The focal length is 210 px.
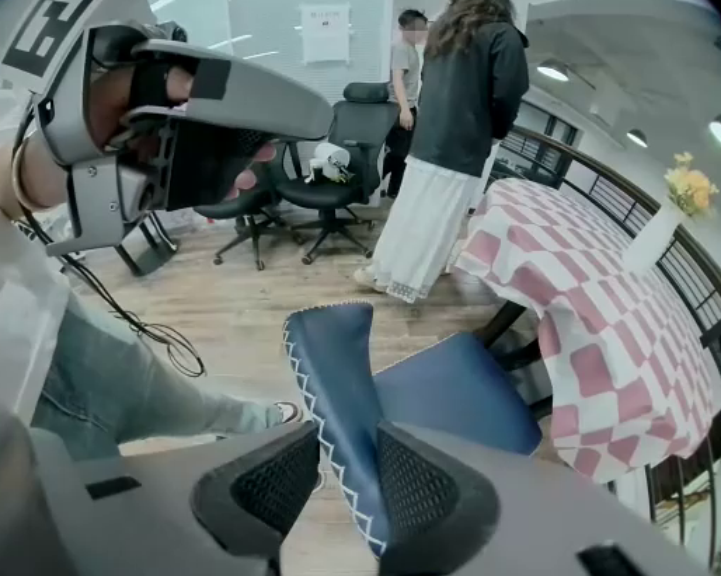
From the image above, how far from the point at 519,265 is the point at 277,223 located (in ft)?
5.502

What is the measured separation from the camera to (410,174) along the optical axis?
0.846 m

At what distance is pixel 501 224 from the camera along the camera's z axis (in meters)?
0.414

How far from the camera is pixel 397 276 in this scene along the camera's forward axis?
104.5 centimetres

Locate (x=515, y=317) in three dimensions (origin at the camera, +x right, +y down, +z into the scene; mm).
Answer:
(608, 100, 725)

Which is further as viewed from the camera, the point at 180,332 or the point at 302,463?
the point at 180,332

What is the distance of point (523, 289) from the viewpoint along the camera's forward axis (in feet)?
1.090

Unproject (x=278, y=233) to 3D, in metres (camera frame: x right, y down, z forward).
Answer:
(-0.670, -0.463, 1.667)

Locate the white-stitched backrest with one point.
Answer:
(335, 372)

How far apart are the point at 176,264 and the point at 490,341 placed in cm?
224.9

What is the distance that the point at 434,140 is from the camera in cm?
71.9

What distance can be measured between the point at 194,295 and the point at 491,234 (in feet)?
5.378

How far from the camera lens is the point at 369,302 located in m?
1.238

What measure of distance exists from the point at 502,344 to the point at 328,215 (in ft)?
4.588

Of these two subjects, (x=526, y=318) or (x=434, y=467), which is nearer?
(x=434, y=467)

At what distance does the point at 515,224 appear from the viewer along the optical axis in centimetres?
39.0

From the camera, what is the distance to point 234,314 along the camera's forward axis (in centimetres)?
113.4

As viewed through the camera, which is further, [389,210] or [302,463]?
[389,210]
